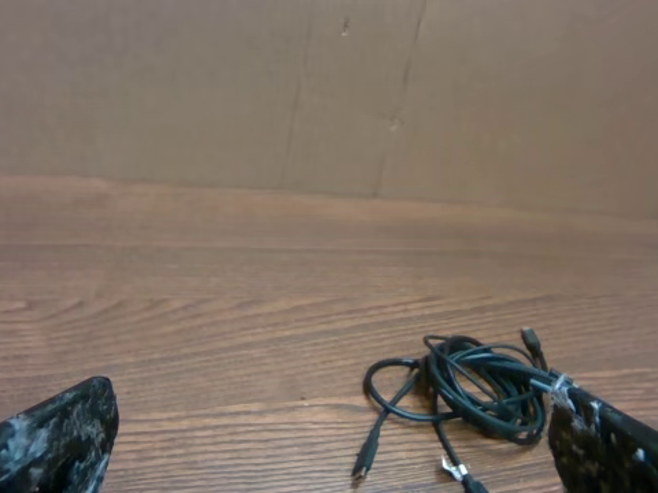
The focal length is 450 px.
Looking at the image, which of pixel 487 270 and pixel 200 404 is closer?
pixel 200 404

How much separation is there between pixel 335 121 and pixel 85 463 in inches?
22.43

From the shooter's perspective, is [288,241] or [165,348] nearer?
[165,348]

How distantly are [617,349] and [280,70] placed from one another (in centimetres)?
49.6

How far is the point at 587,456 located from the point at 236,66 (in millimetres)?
554

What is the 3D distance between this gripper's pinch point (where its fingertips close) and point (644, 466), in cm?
5.5

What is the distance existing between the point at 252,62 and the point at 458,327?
0.393 metres

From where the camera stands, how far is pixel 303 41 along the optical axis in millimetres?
549

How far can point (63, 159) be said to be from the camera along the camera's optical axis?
545 millimetres

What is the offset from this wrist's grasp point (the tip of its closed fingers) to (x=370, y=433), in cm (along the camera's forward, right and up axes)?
(20.1, 2.7, -9.1)

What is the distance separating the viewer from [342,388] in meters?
0.333

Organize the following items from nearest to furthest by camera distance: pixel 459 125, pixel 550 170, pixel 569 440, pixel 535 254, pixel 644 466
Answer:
pixel 644 466 < pixel 569 440 < pixel 535 254 < pixel 459 125 < pixel 550 170

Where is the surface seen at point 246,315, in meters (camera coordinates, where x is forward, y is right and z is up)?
(0.386, -0.071, -0.060)

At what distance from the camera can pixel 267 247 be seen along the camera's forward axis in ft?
1.617

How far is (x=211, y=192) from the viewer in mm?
587

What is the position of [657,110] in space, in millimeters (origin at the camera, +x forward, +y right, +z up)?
(747, 566, 235)

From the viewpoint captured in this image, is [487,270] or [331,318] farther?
[487,270]

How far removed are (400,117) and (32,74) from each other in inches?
17.75

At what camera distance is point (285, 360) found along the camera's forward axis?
34.6 cm

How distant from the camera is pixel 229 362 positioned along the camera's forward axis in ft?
1.098

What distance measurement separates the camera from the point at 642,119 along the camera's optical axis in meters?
0.749

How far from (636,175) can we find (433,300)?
61.3 cm

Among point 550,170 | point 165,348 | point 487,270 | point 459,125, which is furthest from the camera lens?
point 550,170

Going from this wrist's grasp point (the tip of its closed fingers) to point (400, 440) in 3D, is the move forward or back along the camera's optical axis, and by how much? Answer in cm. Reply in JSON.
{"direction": "forward", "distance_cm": 20.6}

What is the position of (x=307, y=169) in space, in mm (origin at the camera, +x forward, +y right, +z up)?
(634, -30, 110)

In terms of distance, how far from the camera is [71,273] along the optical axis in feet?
1.283

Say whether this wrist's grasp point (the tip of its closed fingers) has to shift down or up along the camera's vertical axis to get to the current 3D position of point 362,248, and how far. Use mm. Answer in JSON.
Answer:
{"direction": "up", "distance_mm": 32}
